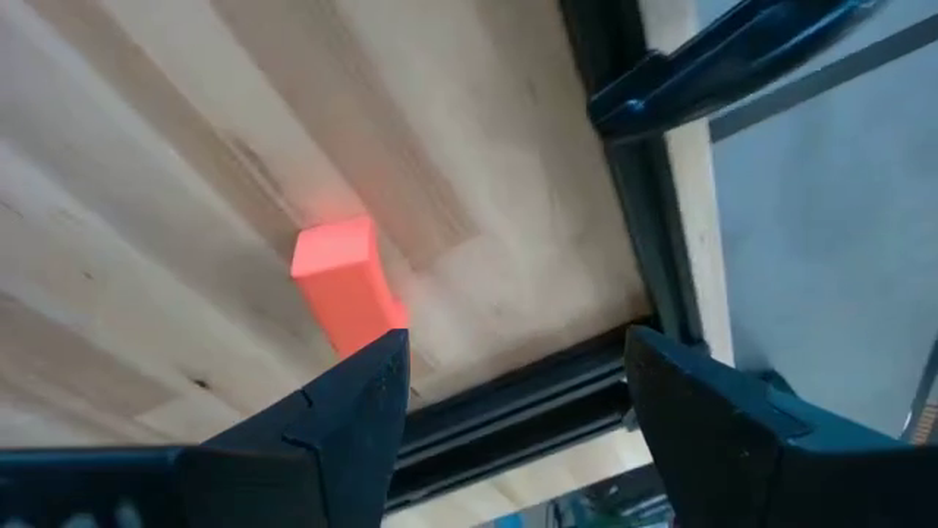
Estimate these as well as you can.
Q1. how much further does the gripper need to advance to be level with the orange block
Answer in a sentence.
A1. Along where the gripper points, the separation between its tips and the orange block is 2.8 inches.

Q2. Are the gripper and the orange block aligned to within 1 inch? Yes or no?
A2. No

